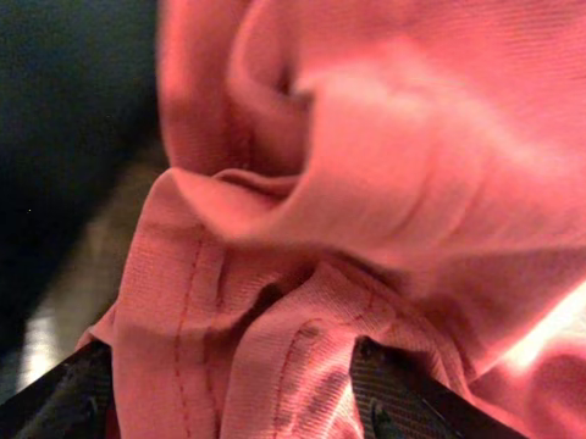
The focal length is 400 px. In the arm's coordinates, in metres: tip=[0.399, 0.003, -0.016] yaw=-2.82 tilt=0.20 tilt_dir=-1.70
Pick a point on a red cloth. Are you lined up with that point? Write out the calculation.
Red cloth: at (383, 203)
Going straight down, the gripper lands at: (230, 360)
Error right in the image ≈ 0.029 m
Error up in the image ≈ 0.041 m
Image right, in the arm's axes = (cos(yaw), sin(yaw)) = (cos(-2.82), sin(-2.82)) = (-0.949, -0.316)
Image up, in the arm's axes = (-sin(yaw), cos(yaw)) = (0.316, -0.949)
Move = error right × image right + error up × image up = 0.029 × (-0.949, -0.316) + 0.041 × (0.316, -0.949) = (-0.015, -0.048) m
Target = tip + move = (0.399, 0.003) + (-0.015, -0.048) = (0.384, -0.045) m
Length of the move = √((-0.015)² + (-0.048)²) = 0.050 m
Lined up (within 0.02 m)? 0.050 ≥ 0.02, so no
